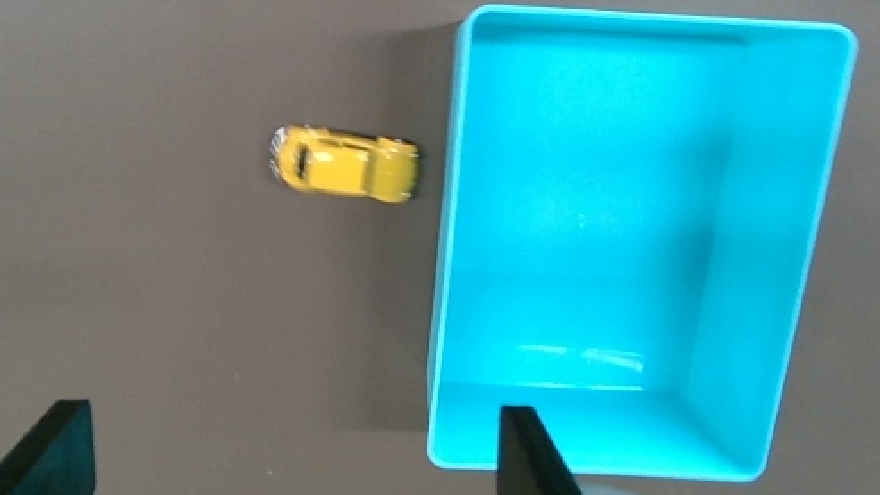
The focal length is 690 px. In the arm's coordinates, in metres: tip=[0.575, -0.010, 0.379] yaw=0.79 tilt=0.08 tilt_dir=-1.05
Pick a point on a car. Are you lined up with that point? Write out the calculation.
Car: pixel (344, 167)
Where the gripper would land: (338, 157)
Gap right in the picture: about 0.004 m
Gap up in the picture: about -0.007 m
Picture right, in the arm's axes = (cos(yaw), sin(yaw)) = (cos(0.79), sin(0.79)) = (0.704, 0.710)
Picture up, in the arm's axes = (-sin(yaw), cos(yaw)) = (-0.710, 0.704)
Move = gap right * picture right + gap up * picture up = 0.004 * (0.704, 0.710) + (-0.007) * (-0.710, 0.704) = (0.008, -0.002) m
Goal = tip + move = (0.575, -0.010) + (0.008, -0.002) = (0.583, -0.012) m
Distance to move = sqrt(0.008^2 + (-0.002)^2) = 0.008 m
Lined up (within 0.02 m)? 0.008 < 0.02, so yes
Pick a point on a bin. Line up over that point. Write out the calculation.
Bin: pixel (448, 238)
Where the gripper would land: (338, 157)
Gap right in the picture: about 0.075 m
Gap up in the picture: about -0.049 m
Picture right, in the arm's axes = (cos(yaw), sin(yaw)) = (cos(0.79), sin(0.79)) = (0.704, 0.710)
Picture up, in the arm's axes = (-sin(yaw), cos(yaw)) = (-0.710, 0.704)
Move = gap right * picture right + gap up * picture up = 0.075 * (0.704, 0.710) + (-0.049) * (-0.710, 0.704) = (0.088, 0.019) m
Goal = tip + move = (0.575, -0.010) + (0.088, 0.019) = (0.663, 0.009) m
Distance to move = sqrt(0.088^2 + 0.019^2) = 0.090 m
Lined up to begin with (within 0.02 m)? 0.090 >= 0.02, so no
